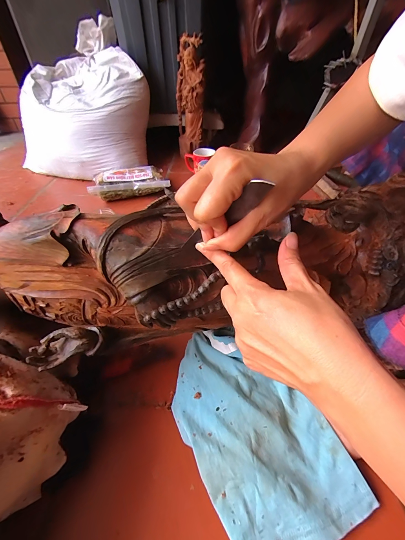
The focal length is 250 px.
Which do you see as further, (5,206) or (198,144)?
(198,144)

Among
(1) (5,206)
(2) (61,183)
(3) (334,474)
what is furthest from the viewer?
(2) (61,183)

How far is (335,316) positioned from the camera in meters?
0.164

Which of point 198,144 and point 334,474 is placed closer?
point 334,474

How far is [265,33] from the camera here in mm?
800

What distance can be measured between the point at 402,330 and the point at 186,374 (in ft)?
0.947

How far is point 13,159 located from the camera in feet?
3.516

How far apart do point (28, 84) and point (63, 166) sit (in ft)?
1.050

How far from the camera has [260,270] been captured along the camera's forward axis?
0.271 m

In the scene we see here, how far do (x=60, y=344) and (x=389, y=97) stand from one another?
0.413m

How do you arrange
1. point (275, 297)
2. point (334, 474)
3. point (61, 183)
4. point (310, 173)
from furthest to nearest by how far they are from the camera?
point (61, 183), point (334, 474), point (310, 173), point (275, 297)

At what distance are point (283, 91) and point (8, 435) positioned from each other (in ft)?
3.684

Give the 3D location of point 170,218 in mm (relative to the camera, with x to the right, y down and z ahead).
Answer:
(-37, -60, 293)

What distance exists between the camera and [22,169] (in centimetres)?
100.6

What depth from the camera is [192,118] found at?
925 mm

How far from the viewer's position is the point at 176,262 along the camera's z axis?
0.870 feet

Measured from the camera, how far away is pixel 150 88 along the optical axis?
0.925 metres

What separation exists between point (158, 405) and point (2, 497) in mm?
182

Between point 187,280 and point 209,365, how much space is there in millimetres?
147

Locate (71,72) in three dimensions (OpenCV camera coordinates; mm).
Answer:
(-508, -768, 979)

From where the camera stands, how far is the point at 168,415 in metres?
0.359

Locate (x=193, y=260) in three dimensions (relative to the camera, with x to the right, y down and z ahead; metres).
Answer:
(-0.009, -0.010, 0.271)

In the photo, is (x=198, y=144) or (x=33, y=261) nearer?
(x=33, y=261)
